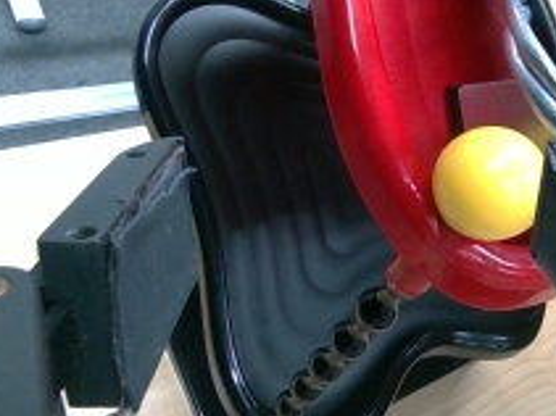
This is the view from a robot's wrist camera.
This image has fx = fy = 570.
How far is the yellow ball at column 486, row 182 from where the picture was taken? Round it. Answer in a sentence.

It's 6 in away.

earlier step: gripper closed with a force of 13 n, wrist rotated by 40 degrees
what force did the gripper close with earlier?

it closed with a force of 13 n.

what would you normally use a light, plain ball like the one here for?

playing games

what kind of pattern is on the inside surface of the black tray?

wavy, stepped contour lines

Which one is less deep in the scene, the point at column 151, row 293 or the point at column 457, row 217? Answer in a sentence.

The point at column 151, row 293 is in front.

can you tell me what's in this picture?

a yellow ball sits in a glossy red curved container next to a black tray with a row of round holes, with a dark gripper finger on the left.

